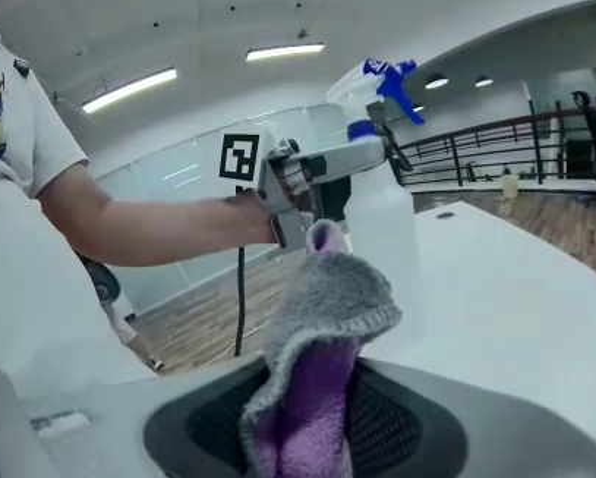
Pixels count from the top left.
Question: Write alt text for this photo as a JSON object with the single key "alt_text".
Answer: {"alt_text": "A gray and purple cloth held in a gripper, with a spray bottle and a person's arm behind it in a bright room."}

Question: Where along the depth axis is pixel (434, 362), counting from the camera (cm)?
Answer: 23

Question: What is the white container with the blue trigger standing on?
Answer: a white tabletop

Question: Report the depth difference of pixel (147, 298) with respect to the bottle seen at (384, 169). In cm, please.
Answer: 290

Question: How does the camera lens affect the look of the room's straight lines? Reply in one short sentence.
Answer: The wide-angle lens makes straight lines look curved and tilted.

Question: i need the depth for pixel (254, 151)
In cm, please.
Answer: 22

